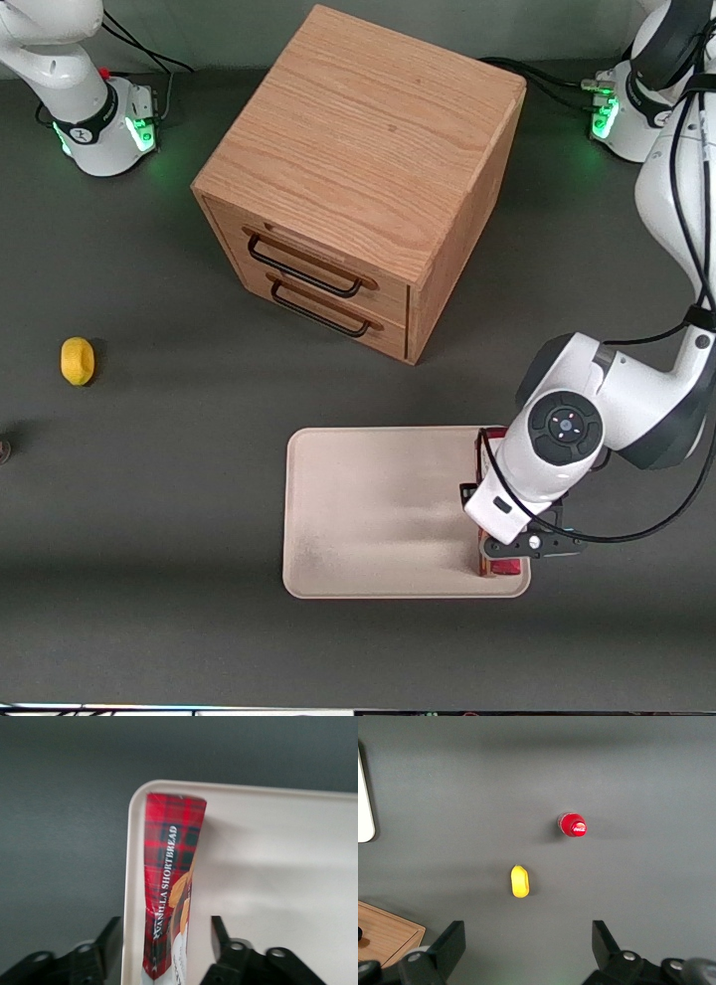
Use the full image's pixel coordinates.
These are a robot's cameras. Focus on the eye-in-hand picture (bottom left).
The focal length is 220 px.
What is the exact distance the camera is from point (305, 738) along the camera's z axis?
0.236 m

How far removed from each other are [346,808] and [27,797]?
353 millimetres

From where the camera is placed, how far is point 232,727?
0.235 meters

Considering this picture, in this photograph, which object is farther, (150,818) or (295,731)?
(295,731)

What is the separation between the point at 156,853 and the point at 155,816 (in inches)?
0.94

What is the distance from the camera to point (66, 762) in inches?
9.30

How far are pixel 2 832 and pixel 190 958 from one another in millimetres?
256

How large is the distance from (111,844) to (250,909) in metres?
0.173

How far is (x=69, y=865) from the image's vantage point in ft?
0.800

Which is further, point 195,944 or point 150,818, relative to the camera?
point 195,944

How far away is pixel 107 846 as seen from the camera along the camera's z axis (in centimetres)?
24.3

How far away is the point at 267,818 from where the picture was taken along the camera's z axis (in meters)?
0.240

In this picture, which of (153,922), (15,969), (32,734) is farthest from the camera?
(32,734)

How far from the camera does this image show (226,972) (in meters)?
0.085

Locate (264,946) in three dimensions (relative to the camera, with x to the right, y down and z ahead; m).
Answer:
(0.096, 0.107, 0.249)

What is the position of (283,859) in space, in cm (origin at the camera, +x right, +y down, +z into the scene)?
(11.6, 0.7, 24.3)

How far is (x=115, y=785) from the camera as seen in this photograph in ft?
0.782
